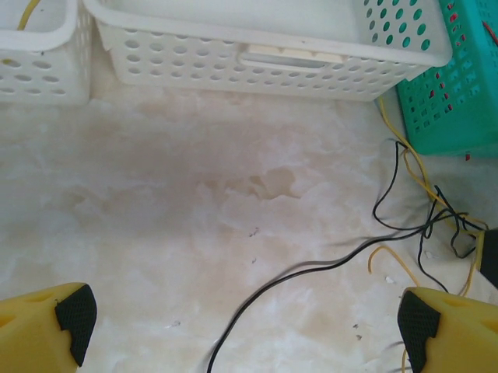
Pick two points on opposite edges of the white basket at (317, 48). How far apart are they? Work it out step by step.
Actual span ≈ 24.5 cm
Edge pixels: (107, 50), (450, 50)
Span in the image = 450 − 107 = 343 px
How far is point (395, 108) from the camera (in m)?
0.31
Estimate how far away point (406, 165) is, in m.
0.30
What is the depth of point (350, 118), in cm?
29.2
